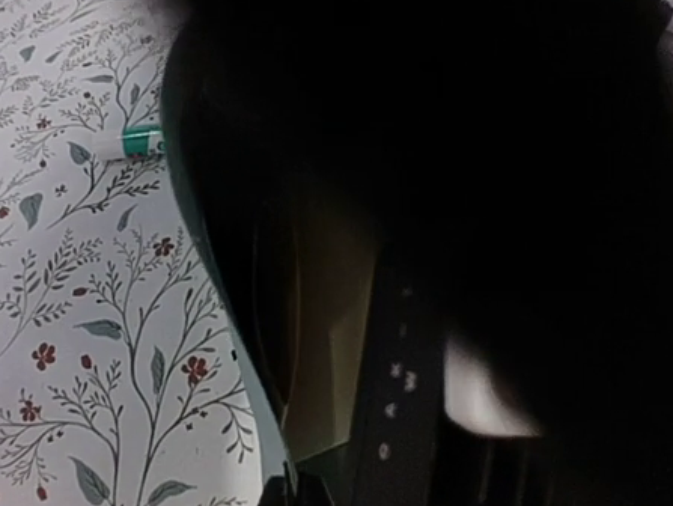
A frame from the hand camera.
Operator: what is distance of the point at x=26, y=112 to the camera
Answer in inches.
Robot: 15.2 inches.
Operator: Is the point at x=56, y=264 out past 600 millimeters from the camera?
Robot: No.
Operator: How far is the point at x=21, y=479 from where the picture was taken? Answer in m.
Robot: 0.229 meters.
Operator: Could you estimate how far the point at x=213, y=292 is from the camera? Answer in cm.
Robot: 30.6 centimeters.
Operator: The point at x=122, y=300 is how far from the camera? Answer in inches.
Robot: 11.7 inches.
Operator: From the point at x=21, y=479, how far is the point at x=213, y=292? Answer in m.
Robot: 0.162 meters.
